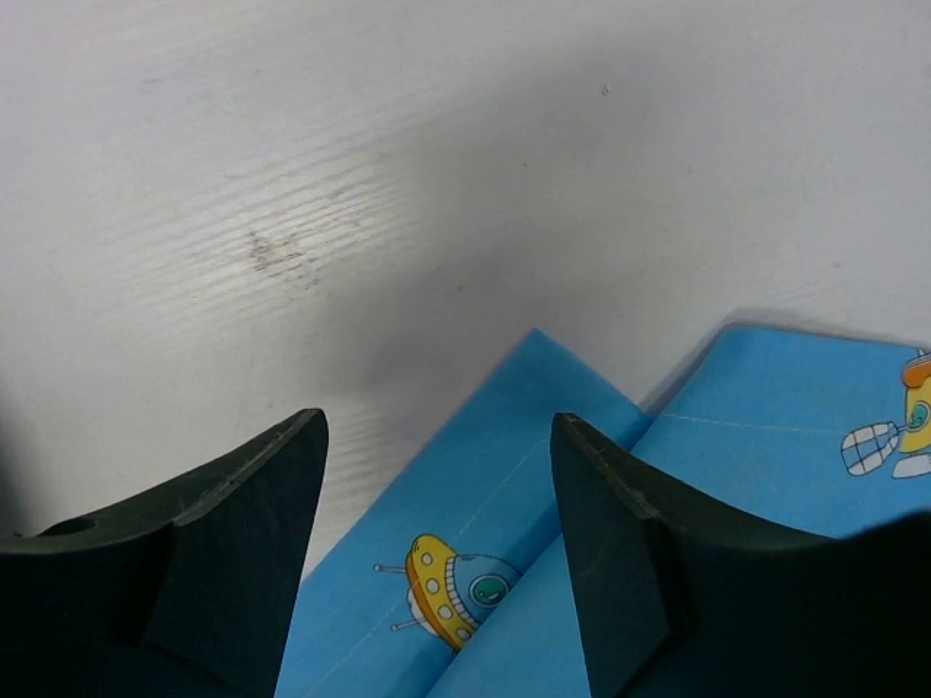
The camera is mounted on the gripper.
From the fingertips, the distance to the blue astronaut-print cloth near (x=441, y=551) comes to 0.070 meters.
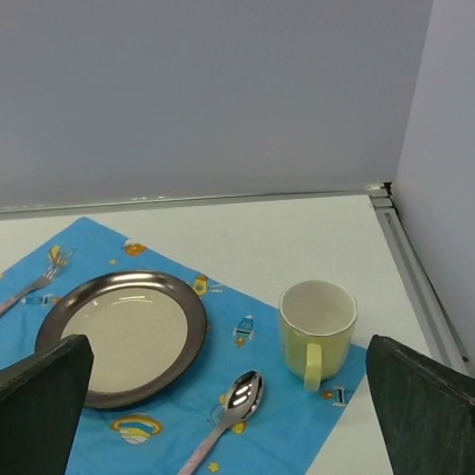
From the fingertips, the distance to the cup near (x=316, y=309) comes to 0.402 meters.
